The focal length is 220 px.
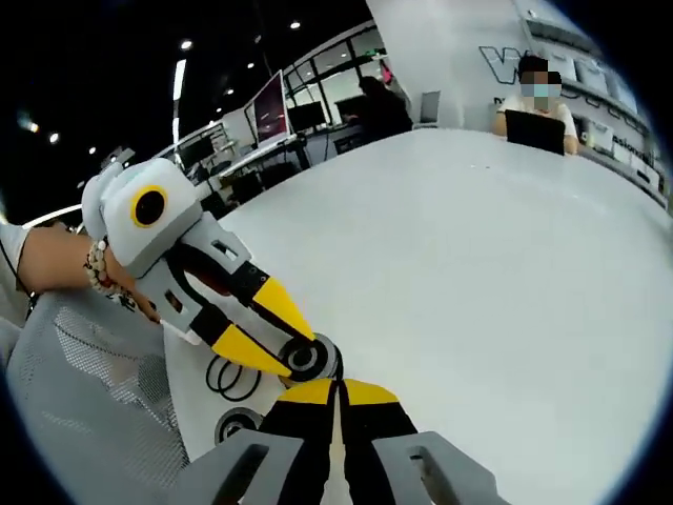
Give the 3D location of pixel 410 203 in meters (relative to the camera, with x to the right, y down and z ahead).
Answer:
(0.099, -0.090, 0.286)

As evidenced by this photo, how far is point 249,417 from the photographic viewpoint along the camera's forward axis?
0.348 ft

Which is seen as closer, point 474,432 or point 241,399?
point 474,432

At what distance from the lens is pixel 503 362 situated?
103 millimetres

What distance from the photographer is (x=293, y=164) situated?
87.94 inches

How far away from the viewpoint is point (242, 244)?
0.150 metres

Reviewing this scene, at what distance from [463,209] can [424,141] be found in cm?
53.2

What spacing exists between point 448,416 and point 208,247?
0.189 m

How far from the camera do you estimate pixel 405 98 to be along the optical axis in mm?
1747

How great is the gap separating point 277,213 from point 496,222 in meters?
0.360

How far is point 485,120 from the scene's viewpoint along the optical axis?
1.527 m

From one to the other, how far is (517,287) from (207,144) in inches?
158.27

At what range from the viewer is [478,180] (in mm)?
298

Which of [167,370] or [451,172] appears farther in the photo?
[451,172]

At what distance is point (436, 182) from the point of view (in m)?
0.323

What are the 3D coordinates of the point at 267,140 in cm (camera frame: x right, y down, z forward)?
(-26.9, -48.9, 71.2)

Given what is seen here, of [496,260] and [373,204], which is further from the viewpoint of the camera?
[373,204]
